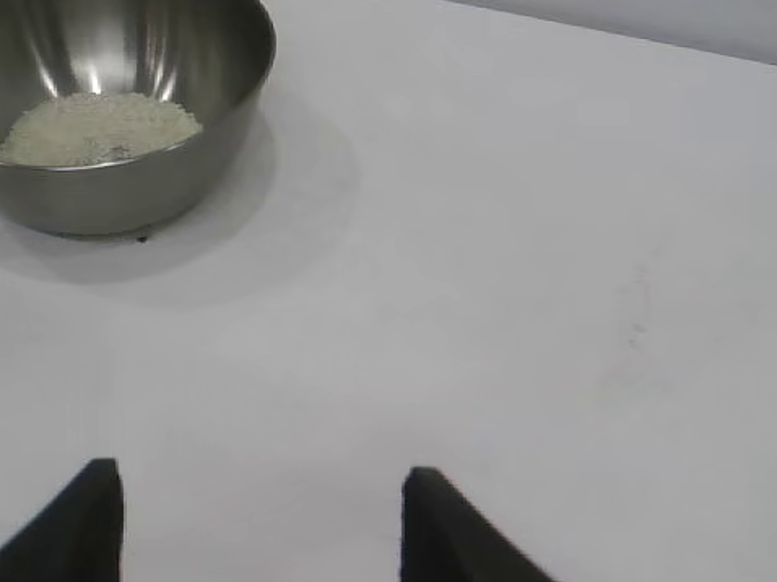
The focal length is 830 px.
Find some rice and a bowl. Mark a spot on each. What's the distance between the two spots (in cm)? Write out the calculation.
Rice: pixel (82, 129), depth ≈ 49.7 cm
Bowl: pixel (39, 26), depth ≈ 49.9 cm
Difference across the image ≈ 6.6 cm
Depth difference = 49.9 - 49.7 = 0.2 cm
Distance = √(difference across the image² + depth difference²) = √(6.6² + 0.2²) = 6.6 cm
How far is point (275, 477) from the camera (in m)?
0.377
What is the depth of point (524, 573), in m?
0.092
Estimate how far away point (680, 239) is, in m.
0.473
